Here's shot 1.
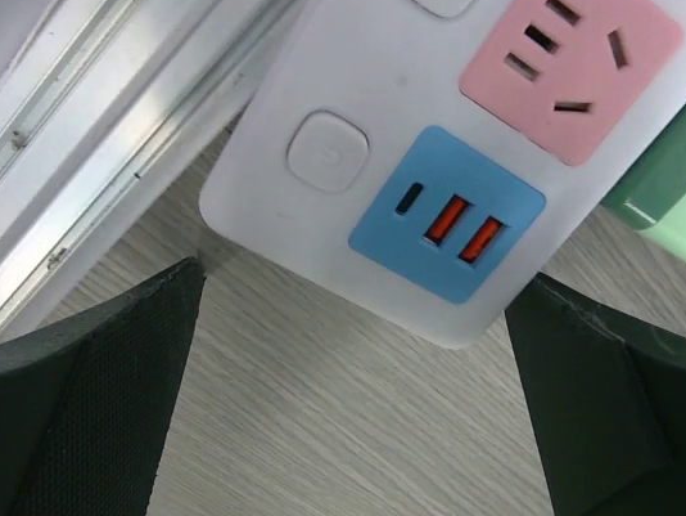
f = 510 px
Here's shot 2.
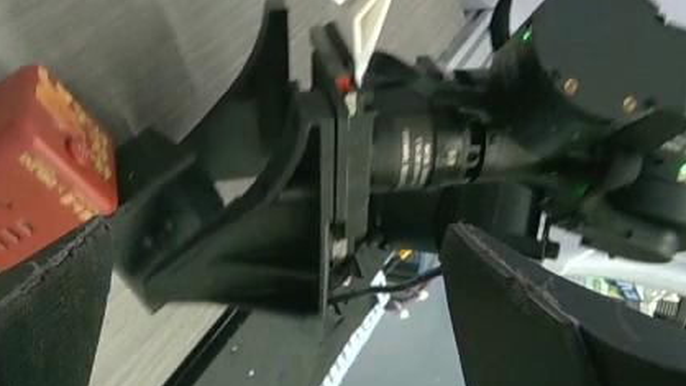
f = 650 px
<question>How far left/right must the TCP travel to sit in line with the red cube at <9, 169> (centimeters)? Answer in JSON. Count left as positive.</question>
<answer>{"left_cm": 10.2}</answer>
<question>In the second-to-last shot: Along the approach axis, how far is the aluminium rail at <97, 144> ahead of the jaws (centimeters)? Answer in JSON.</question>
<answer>{"estimate_cm": 2.1}</answer>
